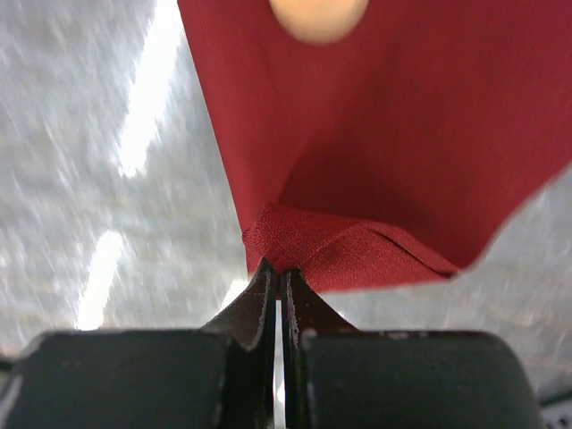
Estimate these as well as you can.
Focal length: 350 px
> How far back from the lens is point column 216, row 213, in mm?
189
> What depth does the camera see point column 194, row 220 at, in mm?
191
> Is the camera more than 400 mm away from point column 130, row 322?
No
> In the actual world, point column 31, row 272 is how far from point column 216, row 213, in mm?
121
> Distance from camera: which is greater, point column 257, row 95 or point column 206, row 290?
point column 206, row 290
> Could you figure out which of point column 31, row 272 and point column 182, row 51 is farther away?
point column 31, row 272
